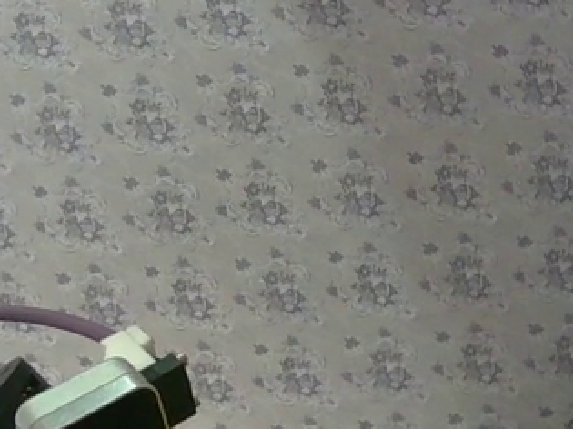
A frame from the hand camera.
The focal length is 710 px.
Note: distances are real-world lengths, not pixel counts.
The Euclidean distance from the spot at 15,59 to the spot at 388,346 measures 17.4 inches.
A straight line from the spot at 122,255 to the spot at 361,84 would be 10.7 inches long.
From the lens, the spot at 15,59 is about 24.7 inches away.
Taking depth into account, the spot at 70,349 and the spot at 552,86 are 20.1 inches apart.
